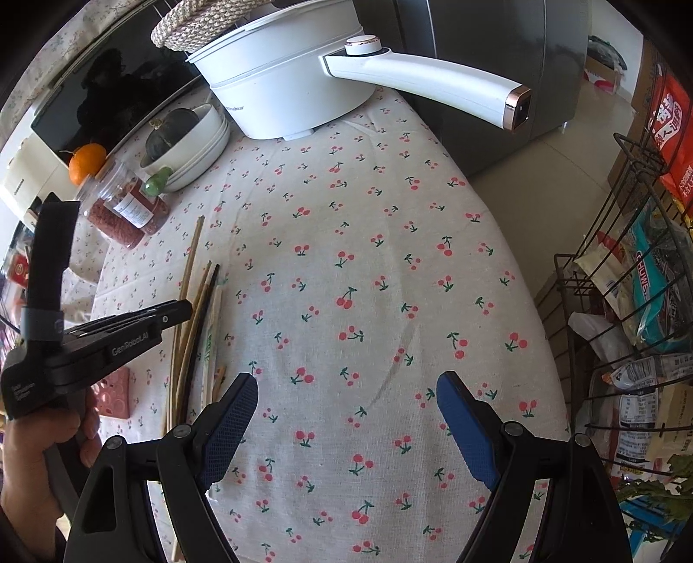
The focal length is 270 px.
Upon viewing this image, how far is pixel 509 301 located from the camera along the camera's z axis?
16.2 centimetres

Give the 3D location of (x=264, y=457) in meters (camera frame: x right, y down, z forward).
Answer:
(-0.062, 0.113, 0.167)

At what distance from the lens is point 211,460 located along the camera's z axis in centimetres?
6.6

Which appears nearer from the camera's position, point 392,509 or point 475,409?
point 475,409

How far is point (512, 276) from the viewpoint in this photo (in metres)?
0.17

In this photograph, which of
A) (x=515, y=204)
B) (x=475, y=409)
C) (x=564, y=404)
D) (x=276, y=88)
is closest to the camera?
(x=475, y=409)

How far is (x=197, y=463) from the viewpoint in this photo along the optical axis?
0.06 meters

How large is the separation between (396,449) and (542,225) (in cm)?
61.1

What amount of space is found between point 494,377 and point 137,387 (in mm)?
347

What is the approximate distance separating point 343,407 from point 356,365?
0.099ft

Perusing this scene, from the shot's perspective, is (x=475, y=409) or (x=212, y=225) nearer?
(x=475, y=409)

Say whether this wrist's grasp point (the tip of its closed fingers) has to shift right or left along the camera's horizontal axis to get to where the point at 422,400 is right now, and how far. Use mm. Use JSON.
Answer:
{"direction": "right", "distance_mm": 46}

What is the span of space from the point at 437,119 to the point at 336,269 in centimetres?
37.0

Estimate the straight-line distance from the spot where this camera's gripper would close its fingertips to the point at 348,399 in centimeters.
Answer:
4.9

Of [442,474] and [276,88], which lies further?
[276,88]

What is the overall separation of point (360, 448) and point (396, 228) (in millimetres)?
169

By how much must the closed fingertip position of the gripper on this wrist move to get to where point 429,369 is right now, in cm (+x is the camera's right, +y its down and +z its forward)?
(5.1, 0.5, 3.4)

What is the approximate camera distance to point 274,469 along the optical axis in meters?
0.16

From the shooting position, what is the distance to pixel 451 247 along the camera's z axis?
191 mm

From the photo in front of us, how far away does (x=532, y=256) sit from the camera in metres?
0.47

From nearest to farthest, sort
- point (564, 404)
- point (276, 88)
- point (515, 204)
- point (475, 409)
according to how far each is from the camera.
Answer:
point (475, 409)
point (564, 404)
point (276, 88)
point (515, 204)

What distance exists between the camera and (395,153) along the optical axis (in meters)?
0.25

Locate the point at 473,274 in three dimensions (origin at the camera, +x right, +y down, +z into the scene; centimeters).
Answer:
(9.1, -2.2, 17.8)

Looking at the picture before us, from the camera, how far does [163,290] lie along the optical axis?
0.866 feet

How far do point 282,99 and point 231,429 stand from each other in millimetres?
325

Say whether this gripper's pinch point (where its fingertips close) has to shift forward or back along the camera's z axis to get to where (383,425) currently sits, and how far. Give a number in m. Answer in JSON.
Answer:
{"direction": "forward", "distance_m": 0.028}

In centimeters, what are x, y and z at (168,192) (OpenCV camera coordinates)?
(-28.4, -17.7, 32.4)
